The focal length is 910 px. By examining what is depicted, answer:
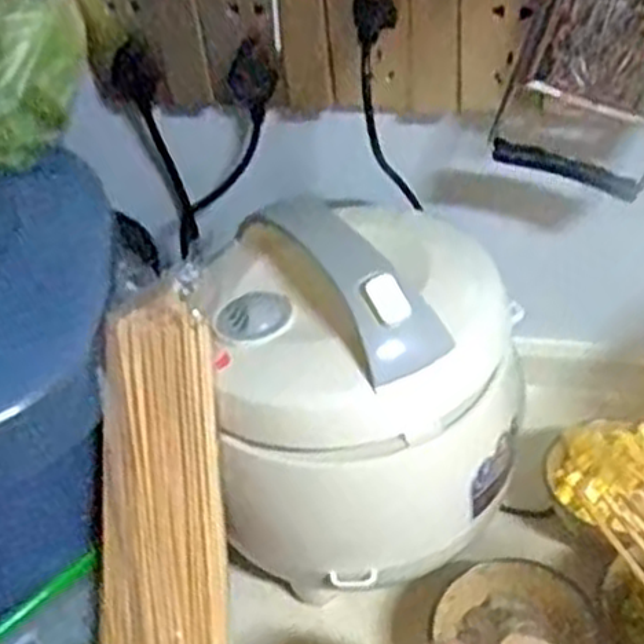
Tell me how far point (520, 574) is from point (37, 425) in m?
0.33

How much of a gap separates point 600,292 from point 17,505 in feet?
1.50

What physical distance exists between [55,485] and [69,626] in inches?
4.05

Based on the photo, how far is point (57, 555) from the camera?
0.58 meters

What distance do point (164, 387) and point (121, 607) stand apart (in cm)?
14.8

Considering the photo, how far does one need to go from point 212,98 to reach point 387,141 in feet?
0.43

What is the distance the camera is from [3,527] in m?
0.55

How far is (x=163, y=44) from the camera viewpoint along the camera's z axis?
65.2 cm

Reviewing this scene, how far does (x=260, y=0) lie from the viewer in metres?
0.63

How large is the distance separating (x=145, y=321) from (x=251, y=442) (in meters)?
0.09

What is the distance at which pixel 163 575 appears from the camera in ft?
1.78

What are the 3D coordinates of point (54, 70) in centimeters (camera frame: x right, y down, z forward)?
(-17.1, -15.7, 63.0)

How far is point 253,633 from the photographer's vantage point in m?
0.64

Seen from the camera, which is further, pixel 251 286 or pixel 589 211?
pixel 589 211

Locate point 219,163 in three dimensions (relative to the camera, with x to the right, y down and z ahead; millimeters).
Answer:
(-74, -114, 705)

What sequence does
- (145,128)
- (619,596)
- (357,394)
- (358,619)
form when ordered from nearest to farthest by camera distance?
(357,394), (619,596), (358,619), (145,128)

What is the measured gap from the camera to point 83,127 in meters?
0.67

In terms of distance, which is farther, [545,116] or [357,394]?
[545,116]

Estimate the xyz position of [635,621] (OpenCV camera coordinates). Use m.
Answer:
(0.209, 0.199, 0.574)

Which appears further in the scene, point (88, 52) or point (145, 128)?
point (145, 128)

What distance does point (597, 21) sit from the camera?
547mm

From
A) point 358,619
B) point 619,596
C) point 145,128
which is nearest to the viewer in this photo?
point 619,596

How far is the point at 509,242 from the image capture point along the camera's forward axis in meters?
0.71
